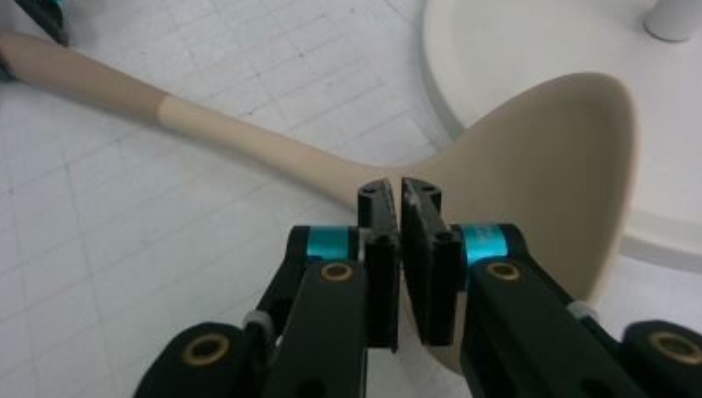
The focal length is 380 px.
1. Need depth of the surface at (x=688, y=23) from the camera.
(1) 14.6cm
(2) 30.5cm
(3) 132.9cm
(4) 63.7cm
1
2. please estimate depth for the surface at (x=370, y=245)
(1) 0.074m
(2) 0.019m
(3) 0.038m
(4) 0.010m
1
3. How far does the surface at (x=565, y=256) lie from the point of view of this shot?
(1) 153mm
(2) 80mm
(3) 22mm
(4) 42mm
2
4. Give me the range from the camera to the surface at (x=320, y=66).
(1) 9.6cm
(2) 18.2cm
2
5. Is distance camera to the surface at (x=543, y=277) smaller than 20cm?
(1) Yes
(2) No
1
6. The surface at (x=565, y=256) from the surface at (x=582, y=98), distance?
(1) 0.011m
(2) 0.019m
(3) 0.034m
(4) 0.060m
3
